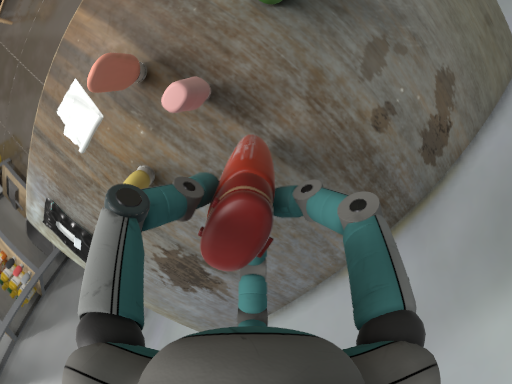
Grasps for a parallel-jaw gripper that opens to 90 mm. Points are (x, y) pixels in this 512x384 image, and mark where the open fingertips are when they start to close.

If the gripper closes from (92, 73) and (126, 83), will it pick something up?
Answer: Yes

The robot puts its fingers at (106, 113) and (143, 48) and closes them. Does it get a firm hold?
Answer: No

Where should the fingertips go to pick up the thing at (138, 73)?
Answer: [[96, 100], [125, 44]]

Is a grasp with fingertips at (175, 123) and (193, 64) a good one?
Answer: Yes

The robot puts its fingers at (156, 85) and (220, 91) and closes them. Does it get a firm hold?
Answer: Yes

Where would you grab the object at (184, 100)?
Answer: [[183, 69], [191, 118]]

